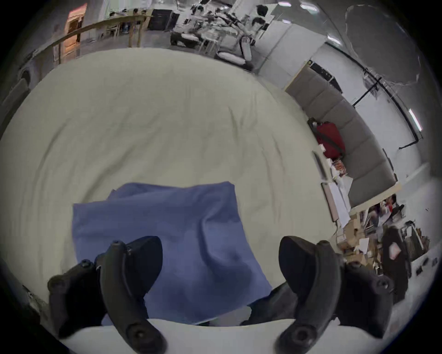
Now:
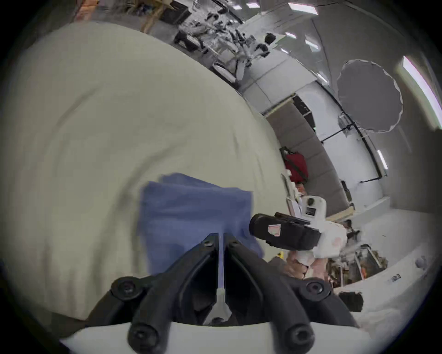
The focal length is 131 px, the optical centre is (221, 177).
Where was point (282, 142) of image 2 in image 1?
[309, 114]
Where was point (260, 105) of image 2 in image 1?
[279, 81]
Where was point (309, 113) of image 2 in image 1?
[333, 78]
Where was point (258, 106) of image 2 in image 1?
[277, 81]
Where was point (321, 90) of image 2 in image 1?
[336, 52]
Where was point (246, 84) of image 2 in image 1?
[259, 62]
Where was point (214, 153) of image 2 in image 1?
[195, 144]
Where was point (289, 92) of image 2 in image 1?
[304, 60]
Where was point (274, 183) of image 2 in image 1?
[301, 165]
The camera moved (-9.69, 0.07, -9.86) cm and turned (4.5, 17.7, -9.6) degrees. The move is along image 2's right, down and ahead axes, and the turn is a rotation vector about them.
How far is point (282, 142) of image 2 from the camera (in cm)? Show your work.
Match in image 1: (309, 114)
Lens distortion: too large to triangulate
Estimated depth ≈ 108.9 cm
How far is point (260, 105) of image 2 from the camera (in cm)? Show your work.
Match in image 1: (279, 81)
Lens distortion: too large to triangulate
Estimated depth ≈ 263.1 cm
